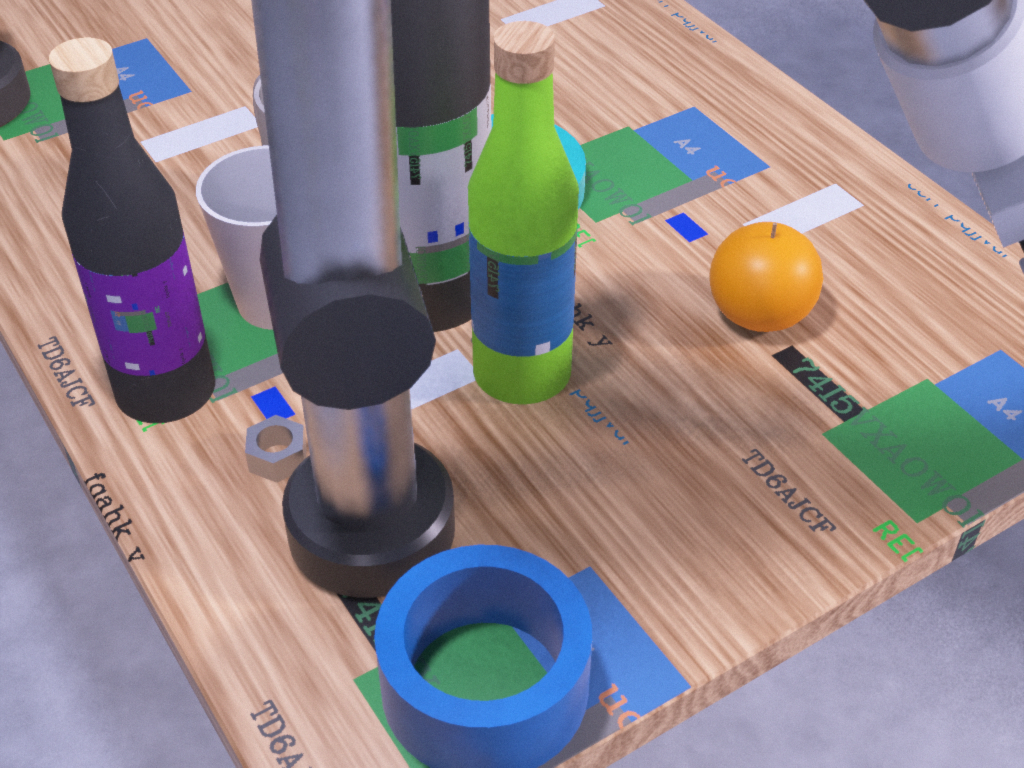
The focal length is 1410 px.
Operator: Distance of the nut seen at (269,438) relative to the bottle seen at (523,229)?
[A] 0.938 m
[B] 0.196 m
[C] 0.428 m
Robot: [B] 0.196 m
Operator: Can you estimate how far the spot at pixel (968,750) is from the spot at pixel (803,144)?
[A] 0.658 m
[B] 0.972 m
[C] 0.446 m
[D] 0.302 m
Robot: [A] 0.658 m
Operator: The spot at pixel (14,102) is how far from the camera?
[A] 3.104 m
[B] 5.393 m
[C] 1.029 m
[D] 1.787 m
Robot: [C] 1.029 m
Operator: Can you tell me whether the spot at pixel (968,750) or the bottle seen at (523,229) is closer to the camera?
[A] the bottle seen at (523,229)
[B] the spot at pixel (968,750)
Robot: [A] the bottle seen at (523,229)
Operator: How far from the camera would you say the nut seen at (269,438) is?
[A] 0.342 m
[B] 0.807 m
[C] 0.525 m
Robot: [B] 0.807 m
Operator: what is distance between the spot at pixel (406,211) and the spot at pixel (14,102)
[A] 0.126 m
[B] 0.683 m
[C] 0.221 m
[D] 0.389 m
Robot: [D] 0.389 m
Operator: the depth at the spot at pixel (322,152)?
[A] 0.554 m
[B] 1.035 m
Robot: [A] 0.554 m
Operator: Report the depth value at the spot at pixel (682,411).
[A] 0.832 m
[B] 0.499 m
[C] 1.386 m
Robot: [A] 0.832 m
